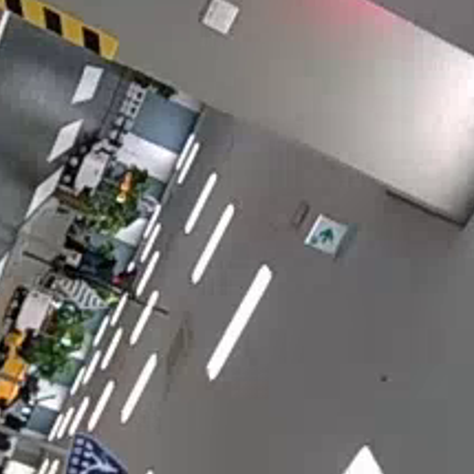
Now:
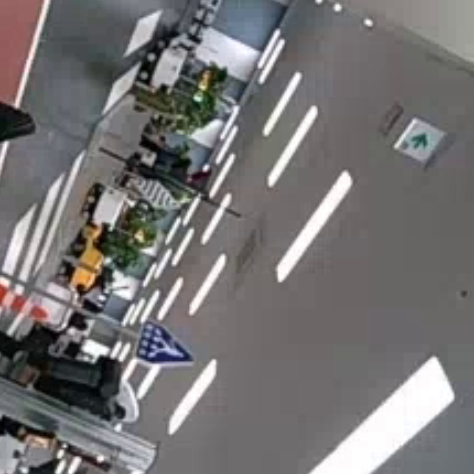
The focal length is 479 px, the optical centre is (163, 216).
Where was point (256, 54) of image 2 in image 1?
[174, 156]
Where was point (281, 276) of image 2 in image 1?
[212, 374]
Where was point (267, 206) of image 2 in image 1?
[193, 302]
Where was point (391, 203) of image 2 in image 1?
[308, 294]
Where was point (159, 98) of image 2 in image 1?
[82, 200]
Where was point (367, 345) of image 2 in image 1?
[302, 439]
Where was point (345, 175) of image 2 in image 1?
[264, 268]
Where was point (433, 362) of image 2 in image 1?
[365, 453]
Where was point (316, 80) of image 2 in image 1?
[230, 180]
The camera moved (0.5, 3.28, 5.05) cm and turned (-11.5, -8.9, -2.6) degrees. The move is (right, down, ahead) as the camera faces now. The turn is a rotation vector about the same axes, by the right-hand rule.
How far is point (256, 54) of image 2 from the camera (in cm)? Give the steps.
Same point in image 1: (174, 156)
Lens distortion: small
With the camera's turn undone = (174, 156) rotated by (11.5, 8.9, 2.6) degrees = (257, 55)
Disparity in x = 257 − 256 = 1 px, too small to triangulate
Estimated depth ≈ 1370.4 cm
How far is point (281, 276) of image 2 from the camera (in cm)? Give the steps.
Same point in image 1: (212, 374)
Lens distortion: small
With the camera's turn undone = (212, 374) rotated by (11.5, 8.9, 2.6) degrees = (280, 279)
Disparity in y = 279 − 276 = 3 px, too small to triangulate
Estimated depth ≈ 486.0 cm
